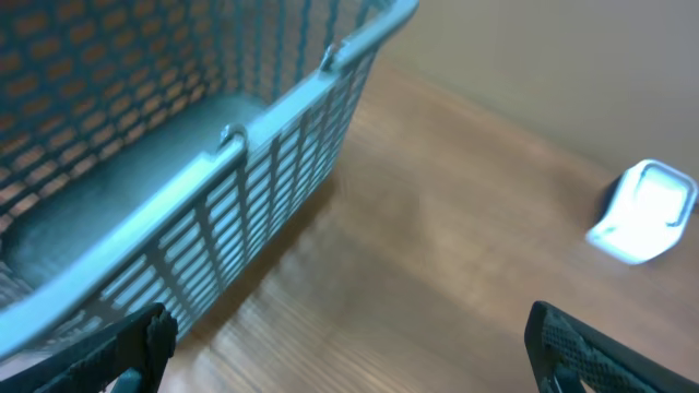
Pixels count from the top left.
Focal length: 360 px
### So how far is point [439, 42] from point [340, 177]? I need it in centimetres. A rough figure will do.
34 centimetres

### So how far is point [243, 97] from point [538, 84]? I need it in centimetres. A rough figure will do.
51 centimetres

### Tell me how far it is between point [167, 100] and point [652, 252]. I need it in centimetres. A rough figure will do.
73 centimetres

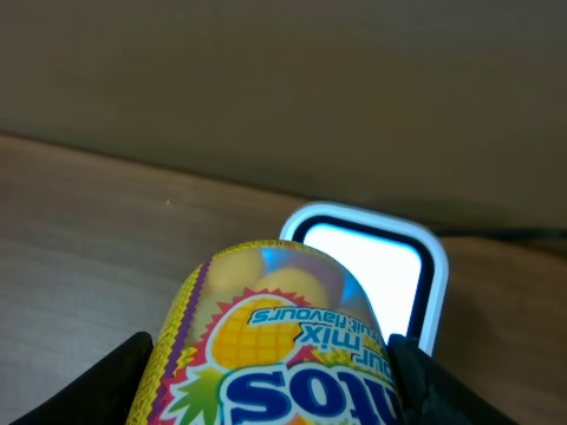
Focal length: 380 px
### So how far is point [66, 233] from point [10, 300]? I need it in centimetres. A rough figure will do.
7 centimetres

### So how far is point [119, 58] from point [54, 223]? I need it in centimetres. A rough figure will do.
15 centimetres

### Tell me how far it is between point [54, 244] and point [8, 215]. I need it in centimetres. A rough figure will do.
6 centimetres

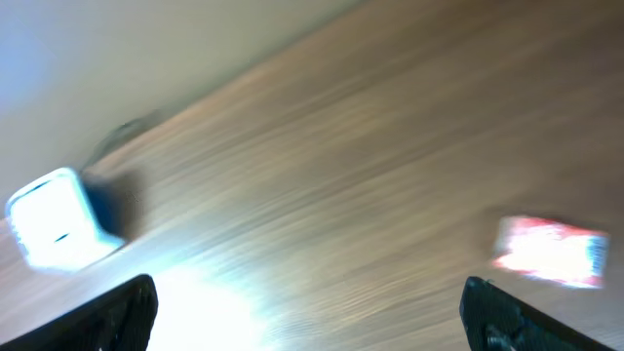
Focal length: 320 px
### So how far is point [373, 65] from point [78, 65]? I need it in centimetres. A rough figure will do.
39 centimetres

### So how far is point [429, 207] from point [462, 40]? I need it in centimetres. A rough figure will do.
23 centimetres

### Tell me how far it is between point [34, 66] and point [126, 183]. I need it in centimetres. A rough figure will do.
20 centimetres

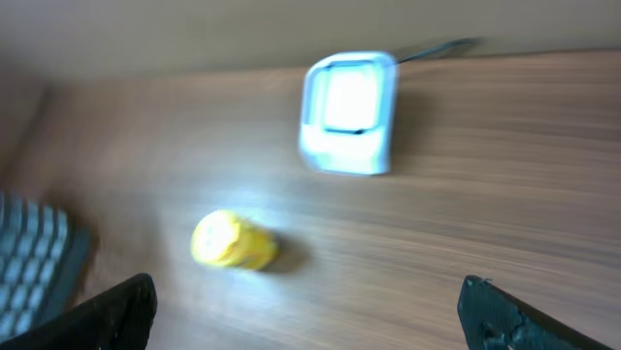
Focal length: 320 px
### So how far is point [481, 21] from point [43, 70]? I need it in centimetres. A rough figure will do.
89 centimetres

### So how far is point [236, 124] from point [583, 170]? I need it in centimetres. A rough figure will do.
45 centimetres

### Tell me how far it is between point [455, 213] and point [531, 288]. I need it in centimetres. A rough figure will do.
10 centimetres

